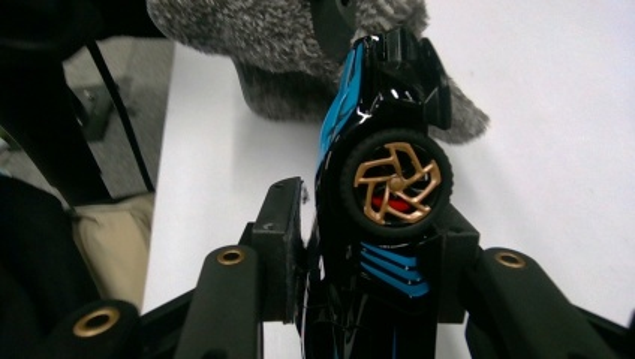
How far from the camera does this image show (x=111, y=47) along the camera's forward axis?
1451 millimetres

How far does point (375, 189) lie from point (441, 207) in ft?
0.048

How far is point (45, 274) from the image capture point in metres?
0.245

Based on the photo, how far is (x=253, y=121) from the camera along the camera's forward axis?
246 millimetres

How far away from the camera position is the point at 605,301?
0.561 ft

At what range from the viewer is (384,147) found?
6.8cm

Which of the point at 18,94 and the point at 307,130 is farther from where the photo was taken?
the point at 18,94

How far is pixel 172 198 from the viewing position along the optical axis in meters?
0.208

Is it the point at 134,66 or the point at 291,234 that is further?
the point at 134,66

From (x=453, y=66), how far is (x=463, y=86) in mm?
26

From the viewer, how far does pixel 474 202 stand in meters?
0.206

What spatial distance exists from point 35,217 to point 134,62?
4.426 feet

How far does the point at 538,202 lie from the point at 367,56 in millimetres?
191

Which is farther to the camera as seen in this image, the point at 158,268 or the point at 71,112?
the point at 71,112

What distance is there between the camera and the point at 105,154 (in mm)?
1095

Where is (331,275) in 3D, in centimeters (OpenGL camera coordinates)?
(0.3, -2.3, -7.6)

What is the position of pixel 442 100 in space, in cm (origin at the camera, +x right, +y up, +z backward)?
(2.6, 1.6, -6.8)
